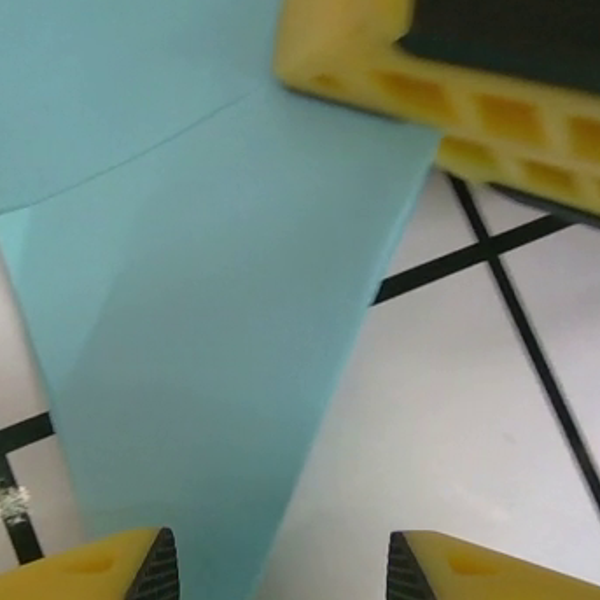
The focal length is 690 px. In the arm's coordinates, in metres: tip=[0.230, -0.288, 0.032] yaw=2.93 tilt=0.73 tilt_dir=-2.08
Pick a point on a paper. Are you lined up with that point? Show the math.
Paper: at (189, 324)
Where the gripper would land if lowered straight down: (243, 543)
Error right in the picture ≈ -0.010 m
Error up in the picture ≈ 0.037 m
Picture right, in the arm's axes = (cos(yaw), sin(yaw)) = (cos(2.93), sin(2.93)) = (-0.978, 0.210)
Picture up, in the arm's axes = (-sin(yaw), cos(yaw)) = (-0.210, -0.978)
Move = error right × picture right + error up × picture up = -0.010 × (-0.978, 0.210) + 0.037 × (-0.210, -0.978) = (0.002, -0.038) m
New position = tip + move = (0.230, -0.288) + (0.002, -0.038) = (0.232, -0.326) m
Length of the move = √(0.002² + (-0.038)²) = 0.038 m
Lined up (within 0.02 m)? 0.038 ≥ 0.02, so no
